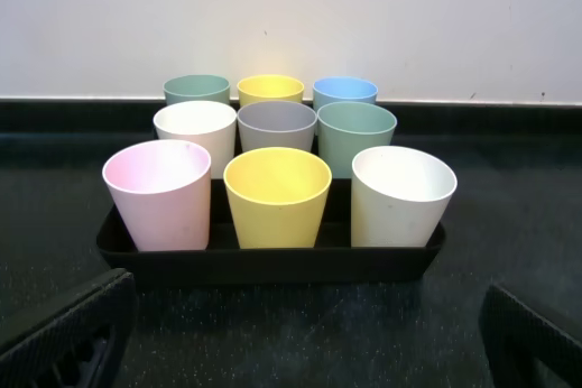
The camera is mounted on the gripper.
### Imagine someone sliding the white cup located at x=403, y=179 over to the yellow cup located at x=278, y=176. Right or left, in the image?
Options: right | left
left

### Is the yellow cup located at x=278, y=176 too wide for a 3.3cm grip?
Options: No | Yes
Yes

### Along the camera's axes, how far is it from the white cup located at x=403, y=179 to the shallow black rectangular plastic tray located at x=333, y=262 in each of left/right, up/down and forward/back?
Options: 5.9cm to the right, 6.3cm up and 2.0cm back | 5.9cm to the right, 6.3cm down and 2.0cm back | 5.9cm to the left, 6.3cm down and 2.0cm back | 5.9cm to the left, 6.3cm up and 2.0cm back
5.9cm to the left, 6.3cm down and 2.0cm back

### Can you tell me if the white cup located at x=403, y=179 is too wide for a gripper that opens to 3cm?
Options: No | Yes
Yes

